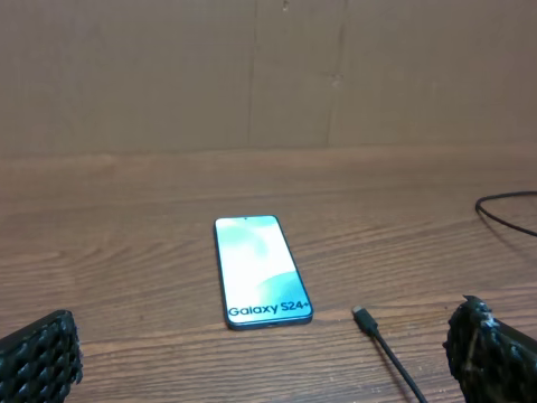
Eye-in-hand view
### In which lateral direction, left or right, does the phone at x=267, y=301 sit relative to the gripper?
I'm going with right.

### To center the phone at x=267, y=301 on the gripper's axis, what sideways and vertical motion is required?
Go 12 mm right and 145 mm down.

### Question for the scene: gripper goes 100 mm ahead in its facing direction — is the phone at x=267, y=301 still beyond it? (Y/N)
Y

